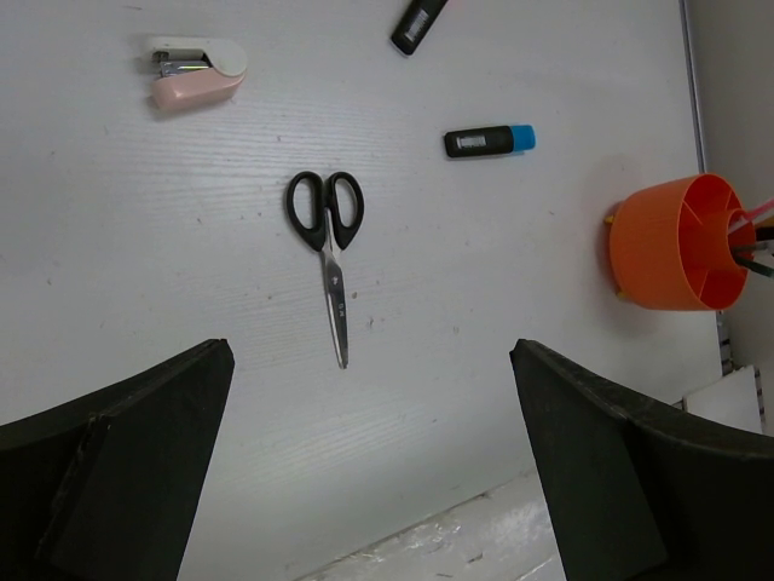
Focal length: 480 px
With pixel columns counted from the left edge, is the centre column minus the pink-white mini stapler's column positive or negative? positive
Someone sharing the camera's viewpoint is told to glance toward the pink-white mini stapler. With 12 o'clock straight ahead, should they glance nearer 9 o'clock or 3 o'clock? 9 o'clock
